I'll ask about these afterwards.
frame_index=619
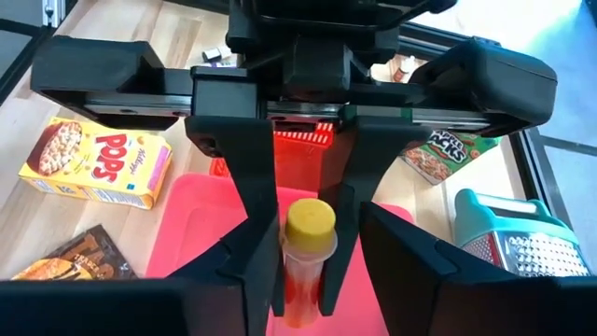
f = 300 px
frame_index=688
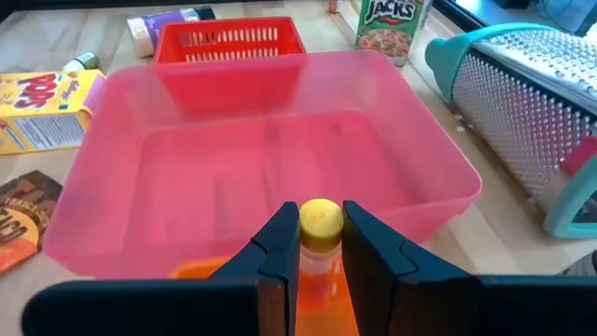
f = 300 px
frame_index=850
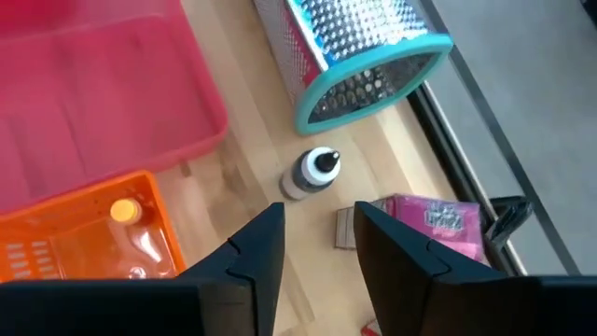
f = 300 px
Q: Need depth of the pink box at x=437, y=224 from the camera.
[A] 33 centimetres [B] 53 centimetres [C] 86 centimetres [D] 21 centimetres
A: [D] 21 centimetres
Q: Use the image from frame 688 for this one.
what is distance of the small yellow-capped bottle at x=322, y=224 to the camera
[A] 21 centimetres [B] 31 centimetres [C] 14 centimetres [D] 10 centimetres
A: [D] 10 centimetres
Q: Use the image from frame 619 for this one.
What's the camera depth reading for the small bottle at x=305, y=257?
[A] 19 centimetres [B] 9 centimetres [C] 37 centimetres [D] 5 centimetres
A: [B] 9 centimetres
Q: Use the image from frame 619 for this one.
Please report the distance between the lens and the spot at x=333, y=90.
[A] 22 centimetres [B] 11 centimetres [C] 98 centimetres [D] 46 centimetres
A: [B] 11 centimetres
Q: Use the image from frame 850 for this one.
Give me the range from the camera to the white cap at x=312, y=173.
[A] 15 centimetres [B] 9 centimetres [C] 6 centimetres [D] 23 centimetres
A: [D] 23 centimetres
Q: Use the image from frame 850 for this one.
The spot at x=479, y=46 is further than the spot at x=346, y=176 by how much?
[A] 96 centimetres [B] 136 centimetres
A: [B] 136 centimetres
